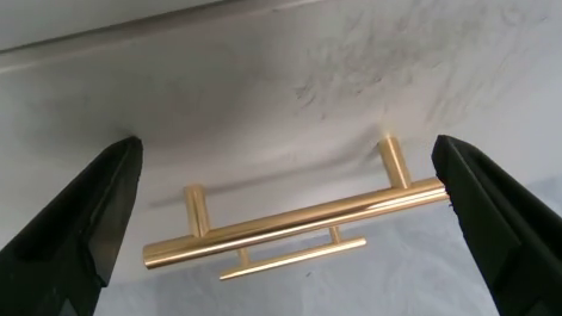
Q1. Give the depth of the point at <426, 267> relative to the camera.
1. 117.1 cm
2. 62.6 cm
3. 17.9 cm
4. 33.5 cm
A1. 2. 62.6 cm

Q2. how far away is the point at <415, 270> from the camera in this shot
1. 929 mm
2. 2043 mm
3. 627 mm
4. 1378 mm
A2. 3. 627 mm

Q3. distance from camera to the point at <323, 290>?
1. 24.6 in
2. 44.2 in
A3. 1. 24.6 in

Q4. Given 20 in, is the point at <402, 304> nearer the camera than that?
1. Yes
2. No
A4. 2. No

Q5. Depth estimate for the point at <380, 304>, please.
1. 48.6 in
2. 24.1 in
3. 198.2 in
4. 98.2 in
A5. 2. 24.1 in

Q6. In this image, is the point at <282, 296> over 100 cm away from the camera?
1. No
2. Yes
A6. 1. No

